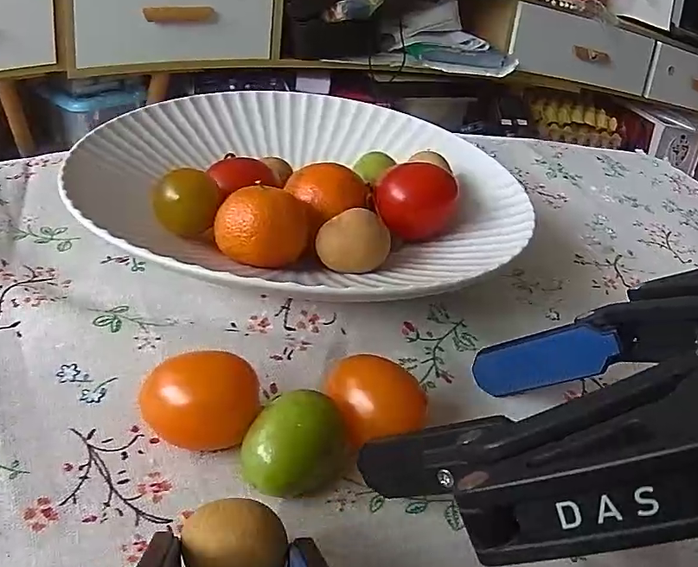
Depth of pixel (339,195) minus depth of pixel (8,324)?
(A) 6 centimeters
(B) 4 centimeters

(B) 4 centimeters

